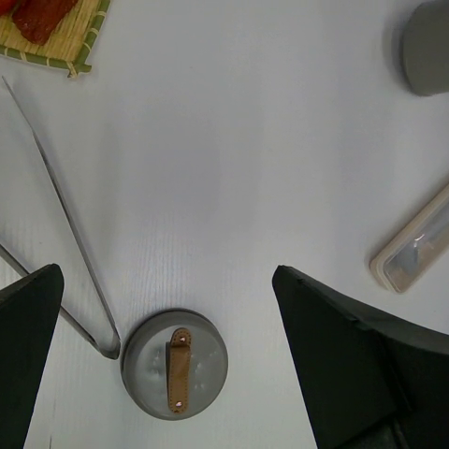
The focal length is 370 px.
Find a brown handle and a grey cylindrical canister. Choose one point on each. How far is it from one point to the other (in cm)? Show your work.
Brown handle: at (179, 365), depth: about 34.4 cm
Grey cylindrical canister: at (437, 46), depth: about 39.2 cm
Gap in the image plane: about 43.2 cm
Depth gap = 39.2 - 34.4 = 4.8 cm
Total distance = sqrt(gap in the image plane^2 + depth gap^2) = sqrt(43.2^2 + 4.8^2) = 43.5 cm
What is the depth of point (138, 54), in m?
0.366
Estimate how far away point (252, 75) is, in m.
0.395
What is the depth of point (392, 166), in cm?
44.0
